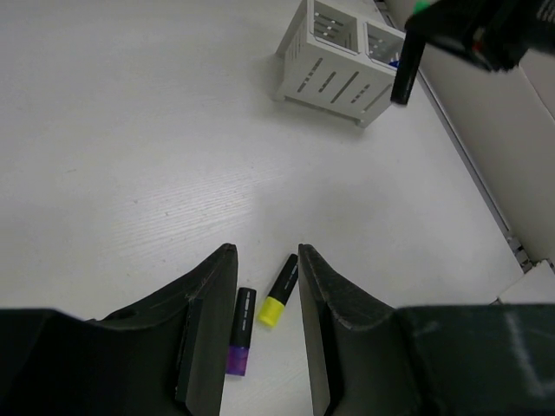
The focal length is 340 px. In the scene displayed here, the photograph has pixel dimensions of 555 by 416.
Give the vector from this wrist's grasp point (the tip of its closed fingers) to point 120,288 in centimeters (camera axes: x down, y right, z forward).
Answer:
(7.1, -18.0, 24.3)

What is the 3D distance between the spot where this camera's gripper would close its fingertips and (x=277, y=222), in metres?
0.35

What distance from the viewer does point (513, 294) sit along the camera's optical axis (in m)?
0.64

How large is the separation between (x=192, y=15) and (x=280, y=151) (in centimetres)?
27.8

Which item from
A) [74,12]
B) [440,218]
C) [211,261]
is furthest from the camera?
[440,218]

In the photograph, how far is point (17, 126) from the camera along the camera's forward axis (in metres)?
0.41

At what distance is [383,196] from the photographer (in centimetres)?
59.6

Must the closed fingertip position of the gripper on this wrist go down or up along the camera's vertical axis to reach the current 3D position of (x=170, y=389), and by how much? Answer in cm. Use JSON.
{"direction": "down", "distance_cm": 1.8}

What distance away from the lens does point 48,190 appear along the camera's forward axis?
39.6cm

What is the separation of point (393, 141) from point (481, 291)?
321 millimetres

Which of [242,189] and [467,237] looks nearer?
[242,189]

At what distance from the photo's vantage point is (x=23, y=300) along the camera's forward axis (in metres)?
0.35

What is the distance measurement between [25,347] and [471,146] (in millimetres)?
877

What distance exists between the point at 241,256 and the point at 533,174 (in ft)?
2.03

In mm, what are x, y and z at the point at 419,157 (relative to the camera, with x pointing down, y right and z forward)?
(-110, 275, 666)

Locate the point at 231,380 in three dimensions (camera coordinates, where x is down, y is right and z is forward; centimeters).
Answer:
(20.2, -5.8, 40.7)

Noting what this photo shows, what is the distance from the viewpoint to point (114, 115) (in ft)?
1.50

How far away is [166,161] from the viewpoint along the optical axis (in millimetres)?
464

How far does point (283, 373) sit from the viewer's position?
432 mm

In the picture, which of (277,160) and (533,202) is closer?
(277,160)

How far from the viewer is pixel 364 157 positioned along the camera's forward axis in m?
0.61

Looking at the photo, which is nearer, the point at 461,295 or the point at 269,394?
the point at 269,394

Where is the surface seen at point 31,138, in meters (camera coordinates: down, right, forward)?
(-0.091, -0.302, 0.408)

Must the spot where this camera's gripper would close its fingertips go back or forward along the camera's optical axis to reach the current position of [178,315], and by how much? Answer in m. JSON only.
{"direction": "back", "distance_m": 0.077}

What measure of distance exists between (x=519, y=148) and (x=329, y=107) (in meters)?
0.42

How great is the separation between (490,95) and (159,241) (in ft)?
2.33

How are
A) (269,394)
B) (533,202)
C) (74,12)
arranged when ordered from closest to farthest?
1. (269,394)
2. (74,12)
3. (533,202)
